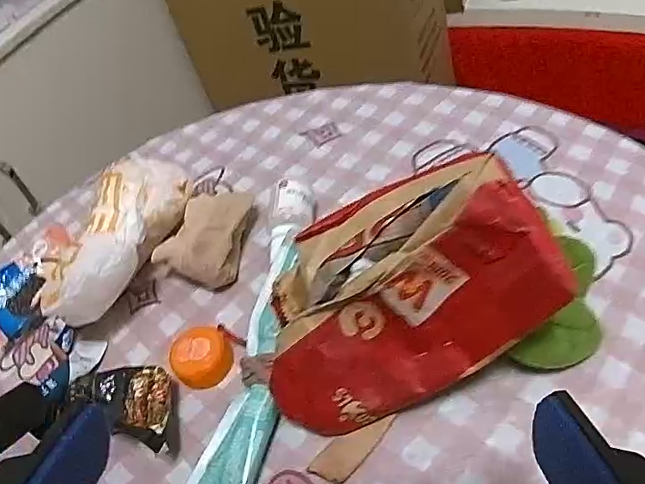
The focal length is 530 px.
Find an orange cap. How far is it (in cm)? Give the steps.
Position in the image: (199, 357)
Endpoints: (201, 327), (201, 389)
Size in the image = 389 - 327 = 62 px
Physical size ≈ 3.0 cm
Distance = focal length · physical size / size in the image = 530 · 3.0 / 62 = 25.6 cm
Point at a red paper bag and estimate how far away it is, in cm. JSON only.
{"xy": [422, 305], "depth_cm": 18.3}
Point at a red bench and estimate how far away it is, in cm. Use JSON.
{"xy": [602, 91], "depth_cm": 109.2}
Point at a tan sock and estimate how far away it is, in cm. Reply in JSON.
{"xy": [212, 237], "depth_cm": 27.2}
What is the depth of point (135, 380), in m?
0.233
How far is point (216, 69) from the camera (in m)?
1.017
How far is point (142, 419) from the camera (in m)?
0.219
